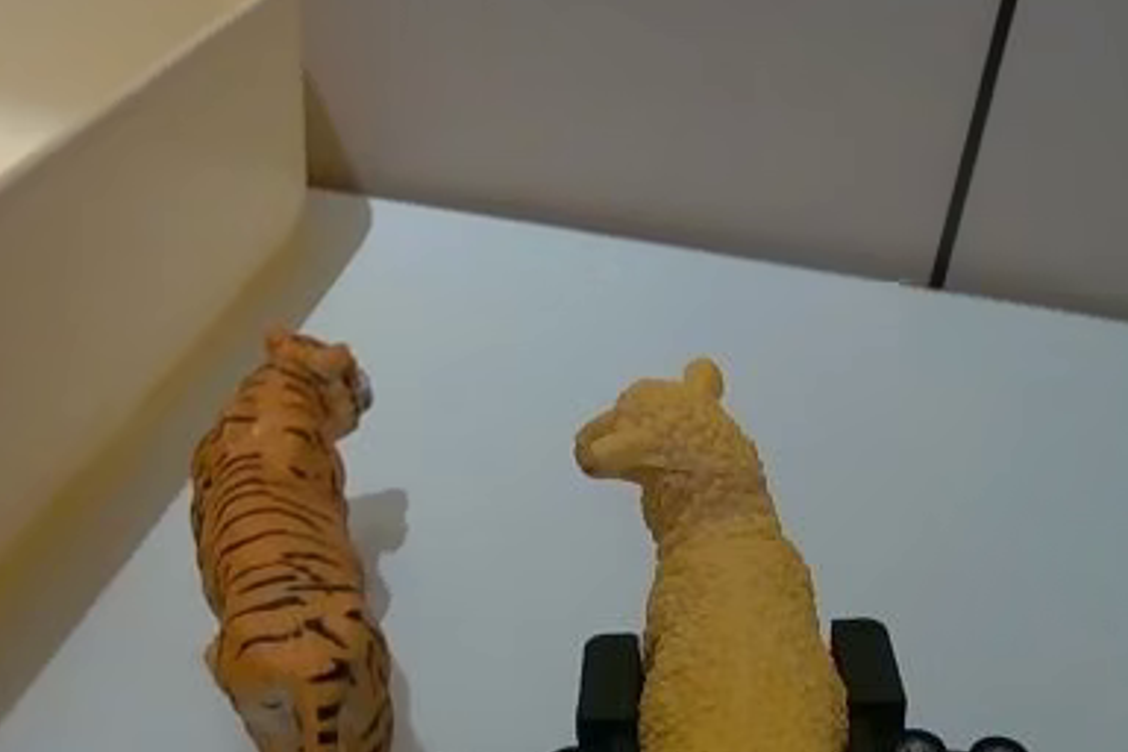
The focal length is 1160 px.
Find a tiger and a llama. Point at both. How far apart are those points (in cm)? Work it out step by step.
Tiger: at (301, 597), depth ≈ 16.9 cm
Llama: at (724, 688), depth ≈ 15.3 cm
Gap across the image ≈ 6.3 cm
Depth gap = 16.9 - 15.3 = 1.6 cm
Total distance = √(gap across the image² + depth gap²) = √(6.3² + 1.6²) = 6.5 cm
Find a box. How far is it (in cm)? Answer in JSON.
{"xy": [36, 101], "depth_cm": 35.0}
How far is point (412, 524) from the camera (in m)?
0.26
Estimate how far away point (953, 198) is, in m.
0.36
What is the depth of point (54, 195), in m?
0.21
